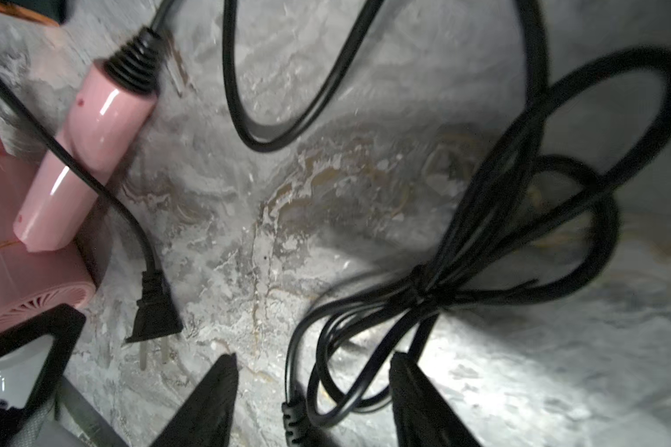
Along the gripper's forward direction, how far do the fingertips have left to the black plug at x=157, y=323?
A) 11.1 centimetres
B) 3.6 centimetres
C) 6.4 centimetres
C)
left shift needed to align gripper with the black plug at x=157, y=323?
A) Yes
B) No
A)
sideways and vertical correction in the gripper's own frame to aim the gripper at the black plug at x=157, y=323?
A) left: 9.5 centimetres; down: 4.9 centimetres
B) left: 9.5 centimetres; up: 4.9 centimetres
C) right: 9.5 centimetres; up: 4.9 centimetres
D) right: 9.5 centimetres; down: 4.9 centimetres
A)
